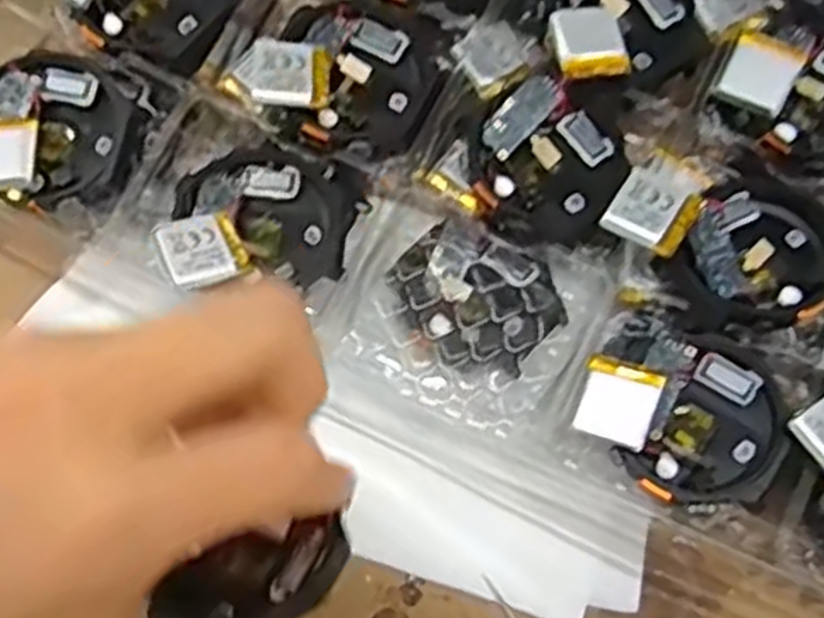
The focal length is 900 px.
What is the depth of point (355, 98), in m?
0.27
